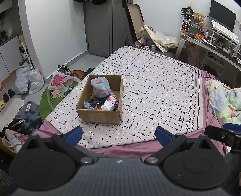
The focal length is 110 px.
Which of the patterned white blanket @ (158,90) and the brown cardboard box @ (93,116) is at the greater distance from the camera?

the patterned white blanket

nearer the camera? the spot at (111,48) or the pink sheet @ (127,148)

the pink sheet @ (127,148)

How far into the scene is the spot at (66,79), counting from the camera?

1.147m

If I'm looking through this camera, how far away is the spot at (134,154)?

0.344m

What is the distance between the camera and the spot at (130,120)?

0.439m

distance from camera to the spot at (55,96)?

1.118m

